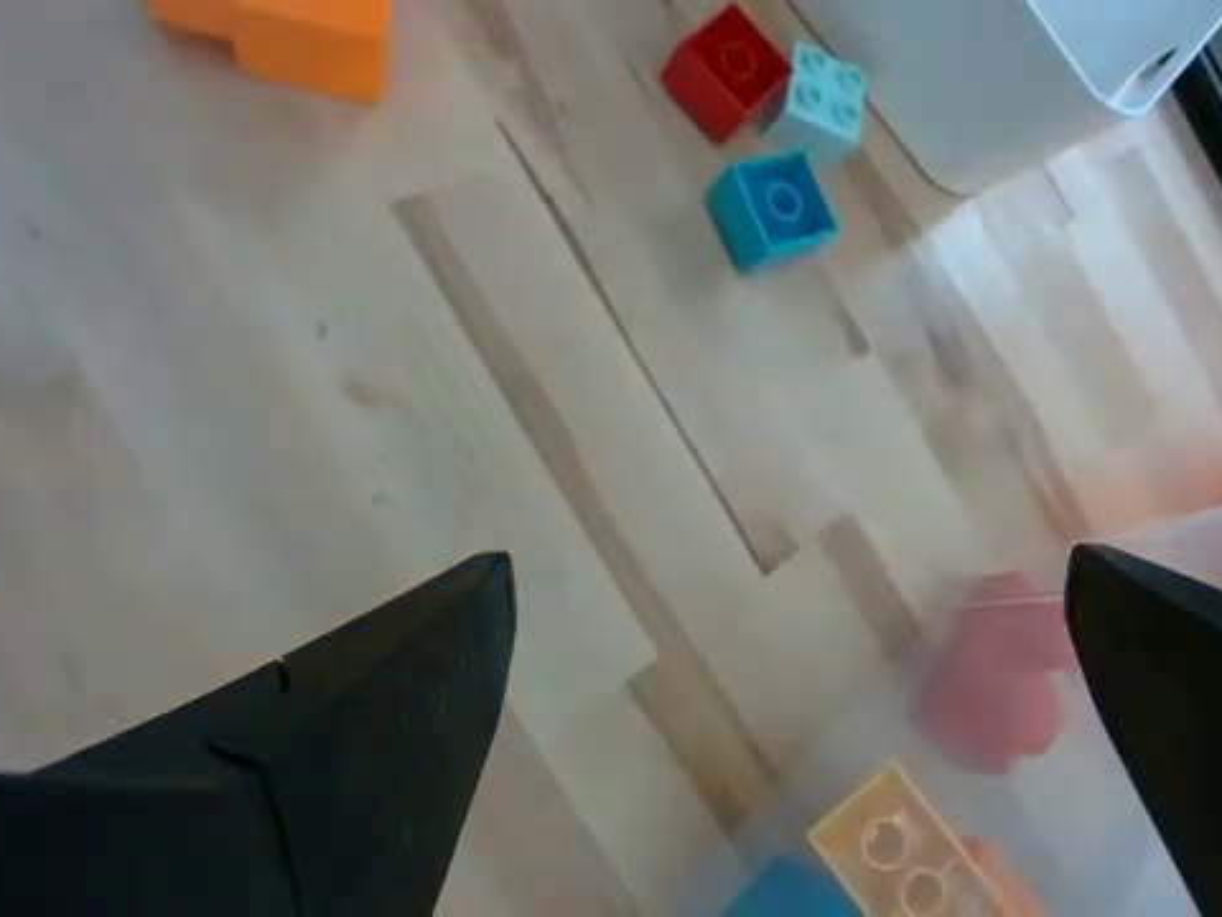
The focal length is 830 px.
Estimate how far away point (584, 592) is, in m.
0.244
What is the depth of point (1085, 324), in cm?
37.1
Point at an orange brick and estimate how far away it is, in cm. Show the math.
Pixel: (311, 42)
Edges: (235, 52), (388, 52)
Apparent size = 388 - 235 = 153 px
True size ≈ 4.1 cm
Depth = focal length × true size / apparent size = 830 × 4.1 / 153 = 22.2 cm
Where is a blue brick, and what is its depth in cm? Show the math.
Pixel: (770, 205)
Edges: (721, 231), (818, 186)
Apparent size = √((818 - 721)² + (231 - 186)²) = 107 px
True size ≈ 3.7 cm
Depth = focal length × true size / apparent size = 830 × 3.7 / 107 = 28.7 cm
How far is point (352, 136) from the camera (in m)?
0.239
